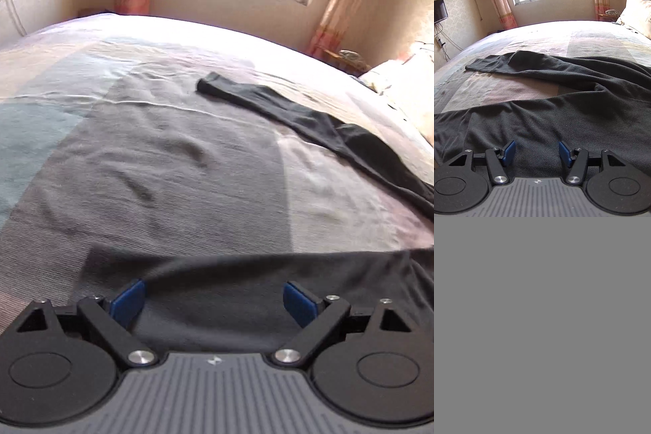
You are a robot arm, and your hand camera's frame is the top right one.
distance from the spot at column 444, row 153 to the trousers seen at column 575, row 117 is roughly 0.26 metres
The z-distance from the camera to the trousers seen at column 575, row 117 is 0.19 metres.
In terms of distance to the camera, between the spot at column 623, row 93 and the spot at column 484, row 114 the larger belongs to the spot at column 484, row 114.
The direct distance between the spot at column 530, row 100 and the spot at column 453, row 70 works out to 0.66 metres.
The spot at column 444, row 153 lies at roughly 0.18 metres from the camera.
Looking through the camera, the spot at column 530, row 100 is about 0.23 metres away.
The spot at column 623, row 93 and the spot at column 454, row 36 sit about 2.34 metres from each other.
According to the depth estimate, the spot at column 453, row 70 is 0.58 metres from the camera.
